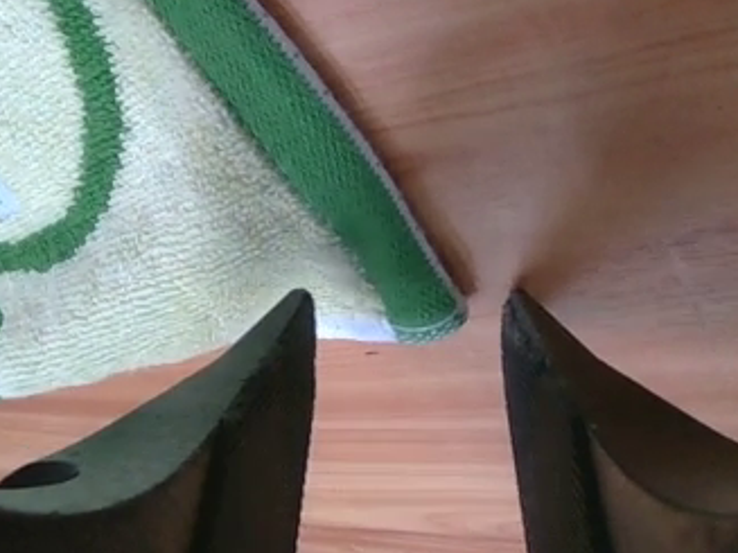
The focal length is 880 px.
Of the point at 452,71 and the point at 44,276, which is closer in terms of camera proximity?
the point at 452,71

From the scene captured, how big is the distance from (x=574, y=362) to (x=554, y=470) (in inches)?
0.63

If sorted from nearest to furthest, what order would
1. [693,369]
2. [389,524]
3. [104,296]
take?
[693,369] → [104,296] → [389,524]

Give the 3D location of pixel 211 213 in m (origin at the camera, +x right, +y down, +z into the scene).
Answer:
(-0.026, -0.011, 0.149)

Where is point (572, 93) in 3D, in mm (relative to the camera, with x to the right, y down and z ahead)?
(26, -24, 111)

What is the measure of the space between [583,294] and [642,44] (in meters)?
0.049

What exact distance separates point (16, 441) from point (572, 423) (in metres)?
0.246

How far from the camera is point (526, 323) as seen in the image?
0.126 m

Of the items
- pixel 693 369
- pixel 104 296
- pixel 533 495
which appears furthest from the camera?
pixel 104 296

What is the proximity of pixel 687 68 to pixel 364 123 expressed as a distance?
4.7cm

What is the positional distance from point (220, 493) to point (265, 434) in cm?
2.1

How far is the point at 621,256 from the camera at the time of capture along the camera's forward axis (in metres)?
0.131

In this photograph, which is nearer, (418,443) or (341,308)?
(341,308)

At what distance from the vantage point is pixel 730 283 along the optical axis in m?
0.127

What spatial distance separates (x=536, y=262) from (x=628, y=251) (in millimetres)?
15

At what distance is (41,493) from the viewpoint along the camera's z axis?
7.0 cm

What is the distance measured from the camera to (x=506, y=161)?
124 mm

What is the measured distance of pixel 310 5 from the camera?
11.5 centimetres

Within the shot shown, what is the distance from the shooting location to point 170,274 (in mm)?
166

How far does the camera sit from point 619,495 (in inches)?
2.72

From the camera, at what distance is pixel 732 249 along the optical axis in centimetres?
12.1

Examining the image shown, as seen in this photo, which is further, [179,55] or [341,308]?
[341,308]

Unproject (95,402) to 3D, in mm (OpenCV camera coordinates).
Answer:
(-73, 33, 243)
